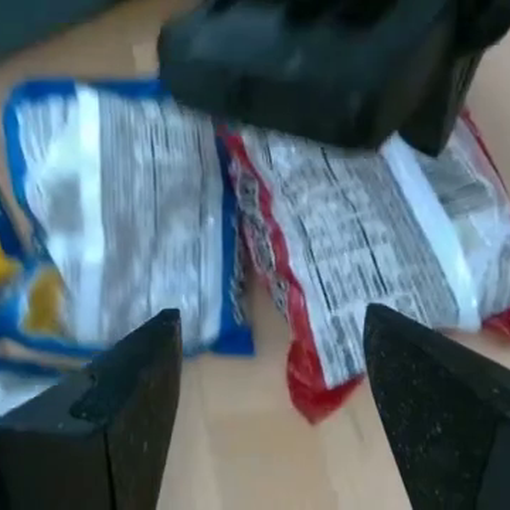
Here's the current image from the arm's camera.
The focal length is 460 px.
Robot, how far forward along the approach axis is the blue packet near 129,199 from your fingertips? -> 9.1 cm.
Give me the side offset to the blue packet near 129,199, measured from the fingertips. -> 5.2 cm to the left.
